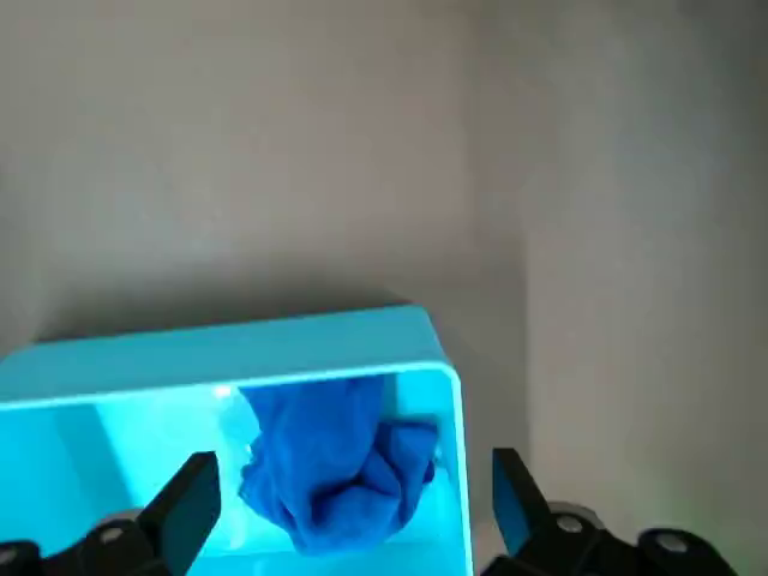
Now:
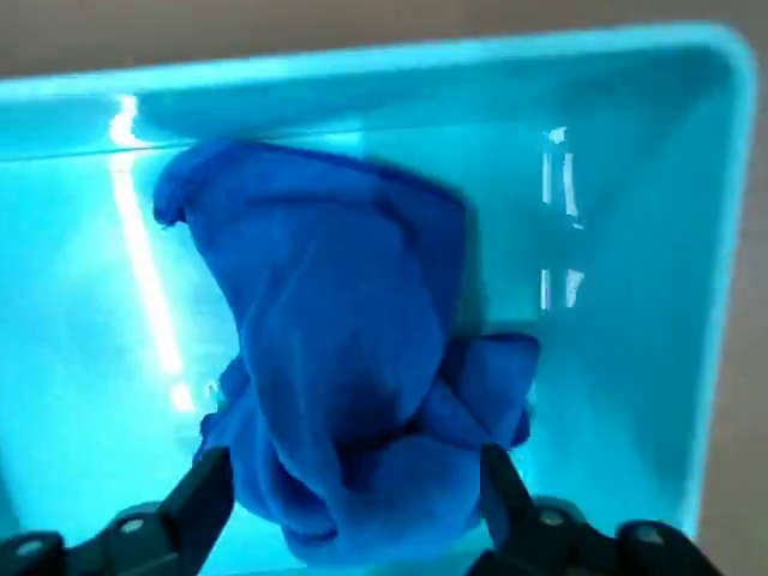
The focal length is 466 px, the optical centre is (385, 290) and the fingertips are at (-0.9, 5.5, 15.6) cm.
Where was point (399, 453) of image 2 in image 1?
[346, 496]
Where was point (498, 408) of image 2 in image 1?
[411, 464]
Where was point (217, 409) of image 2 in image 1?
[251, 463]
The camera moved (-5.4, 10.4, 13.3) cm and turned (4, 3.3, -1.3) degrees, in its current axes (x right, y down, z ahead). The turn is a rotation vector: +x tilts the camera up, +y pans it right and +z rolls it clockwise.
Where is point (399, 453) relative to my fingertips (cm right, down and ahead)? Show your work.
In image 1: (346, 496)
Lens distortion: small
Corrected for the turn = (346, 496) rotated by (-4, -3.3, 1.3) degrees = (312, 537)
Shift in x = 312 − 399 = -87 px
Pixels from centre = 312 − 385 = -73 px
Depth = (focal length × move right − pixels from centre × move ahead) / shift = (466 × (-5.4) − (-73) × 13.3) / (-87) = (-2516.4 − (-970.9)) / (-87) = -1545.5 / (-87) = 17.8 cm
Right of the camera = (x − centre x) × depth / focal length = (399 − 385) × 17.8 / 466 = 0.5 cm
Down from the camera = (y − centre y) × depth / focal length = (453 − 290) × 17.8 / 466 = 6.2 cm
From the fingertips = (right, down, depth) − fingertips = (0.5, 6.2, 17.8) − (-0.9, 5.5, 15.6) = (1.4, 0.7, 2.2) cm
Would the fingertips close on that exact spot? no
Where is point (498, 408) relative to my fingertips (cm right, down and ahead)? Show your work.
In image 1: (411, 464)
Lens distortion: small
Corrected for the turn = (411, 464) rotated by (-4, -3.3, 1.3) degrees = (380, 502)
Shift in x = 380 − 498 = -118 px
Pixels from centre = 380 − 385 = -5 px
Depth = (focal length × move right − pixels from centre × move ahead) / shift = (466 × (-5.4) − (-5) × 13.3) / (-118) = (-2516.4 − (-66.5)) / (-118) = -2449.9 / (-118) = 20.8 cm
Right of the camera = (x − centre x) × depth / focal length = (498 − 385) × 20.8 / 466 = 5.0 cm
Down from the camera = (y − centre y) × depth / focal length = (408 − 290) × 20.8 / 466 = 5.3 cm
From the fingertips = (right, down, depth) − fingertips = (5.0, 5.3, 20.8) − (-0.9, 5.5, 15.6) = (5.9, -0.2, 5.2) cm
Would the fingertips close on that exact spot? no
